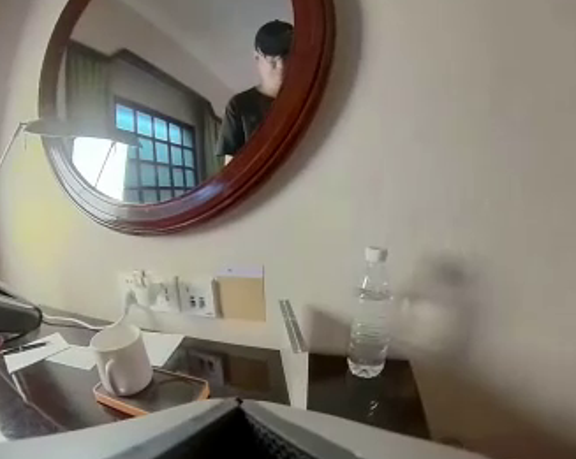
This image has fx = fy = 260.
Which sits closer to the camera, the spot at pixel (288, 182) or the spot at pixel (18, 169), in this frame?

The spot at pixel (288, 182)

Estimate the camera's range to the spot at pixel (321, 143).

44.9 centimetres

What is the direct line distance between the spot at pixel (48, 396) and the spot at pixel (192, 74)?

66.1 centimetres

What depth does the camera see the spot at pixel (277, 197) at?

47.4 centimetres

how far apart the spot at pixel (321, 143) and the spot at pixel (18, 169)

97.7 centimetres

Of the spot at pixel (57, 340) and the spot at pixel (48, 396), which sits deeper in the scene?

The spot at pixel (57, 340)

What depth does the camera see the spot at pixel (192, 74) at?

46.6 centimetres

Next, the distance between the spot at pixel (57, 340) and the spot at pixel (288, 182).

65.4 centimetres

